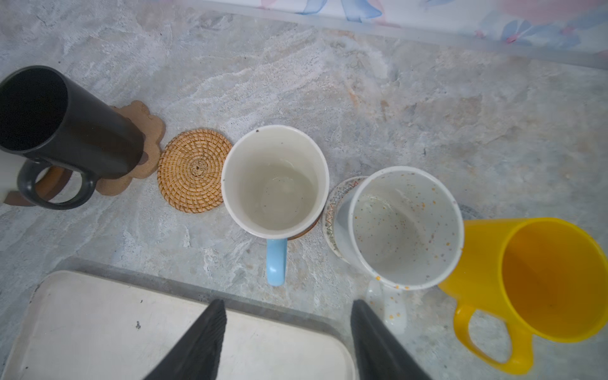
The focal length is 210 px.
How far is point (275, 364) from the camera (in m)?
0.239
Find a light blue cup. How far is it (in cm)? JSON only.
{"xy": [275, 183], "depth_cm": 26.0}
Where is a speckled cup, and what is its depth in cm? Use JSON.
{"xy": [404, 227], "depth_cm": 24.2}
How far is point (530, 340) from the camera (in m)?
0.162
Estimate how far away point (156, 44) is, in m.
0.324
